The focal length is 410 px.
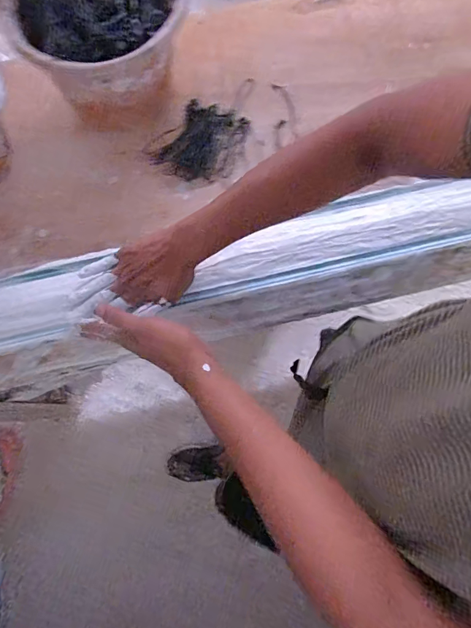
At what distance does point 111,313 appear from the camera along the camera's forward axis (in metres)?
0.415

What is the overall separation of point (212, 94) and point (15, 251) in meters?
0.444

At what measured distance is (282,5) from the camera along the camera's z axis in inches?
29.58

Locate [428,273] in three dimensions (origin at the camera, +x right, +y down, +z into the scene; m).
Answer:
(0.286, -0.066, 0.665)

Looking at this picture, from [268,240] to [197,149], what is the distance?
0.720ft

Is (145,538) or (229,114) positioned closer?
(229,114)

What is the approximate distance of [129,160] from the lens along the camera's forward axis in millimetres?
662

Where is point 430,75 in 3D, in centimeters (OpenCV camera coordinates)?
(34.5, -43.5, 75.8)

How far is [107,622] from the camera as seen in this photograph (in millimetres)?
1295

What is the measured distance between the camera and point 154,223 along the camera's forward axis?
650mm

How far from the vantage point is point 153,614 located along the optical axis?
133.2 centimetres

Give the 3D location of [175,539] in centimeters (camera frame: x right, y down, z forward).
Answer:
(-21.8, 75.1, 142.2)

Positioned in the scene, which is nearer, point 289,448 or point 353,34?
point 289,448

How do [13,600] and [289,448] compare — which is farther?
[13,600]

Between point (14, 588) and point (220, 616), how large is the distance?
25.23 inches

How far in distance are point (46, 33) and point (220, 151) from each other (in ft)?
1.028

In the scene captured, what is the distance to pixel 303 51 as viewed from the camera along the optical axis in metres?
0.737

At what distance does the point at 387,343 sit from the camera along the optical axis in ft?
1.512

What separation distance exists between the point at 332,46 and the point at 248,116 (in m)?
0.224

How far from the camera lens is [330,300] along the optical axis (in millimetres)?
647

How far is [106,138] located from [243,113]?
9.59 inches

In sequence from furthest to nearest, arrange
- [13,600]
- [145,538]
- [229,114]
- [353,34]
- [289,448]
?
1. [145,538]
2. [13,600]
3. [353,34]
4. [229,114]
5. [289,448]

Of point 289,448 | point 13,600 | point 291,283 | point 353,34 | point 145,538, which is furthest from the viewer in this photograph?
point 145,538
